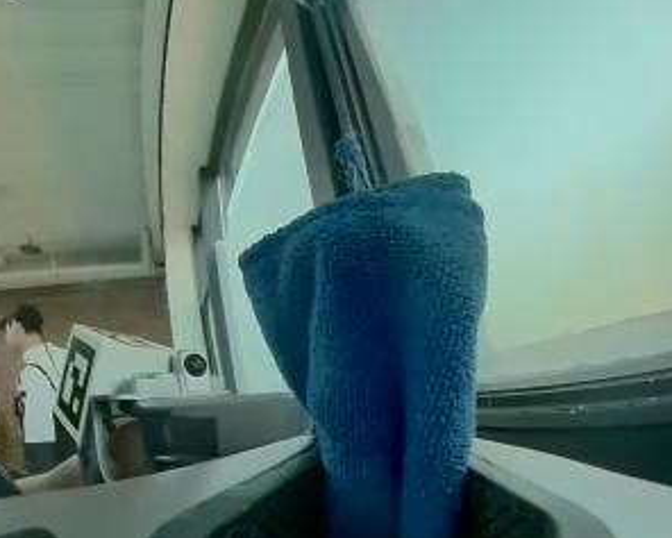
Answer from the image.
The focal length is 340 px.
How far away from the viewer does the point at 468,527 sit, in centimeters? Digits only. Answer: 6.8
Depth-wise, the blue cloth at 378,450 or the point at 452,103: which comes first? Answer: blue cloth at 378,450
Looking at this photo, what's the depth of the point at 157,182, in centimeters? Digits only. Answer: 245.7
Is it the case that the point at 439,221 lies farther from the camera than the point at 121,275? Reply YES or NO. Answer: NO
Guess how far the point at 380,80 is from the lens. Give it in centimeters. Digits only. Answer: 50.2
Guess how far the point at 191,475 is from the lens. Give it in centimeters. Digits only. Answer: 7.3
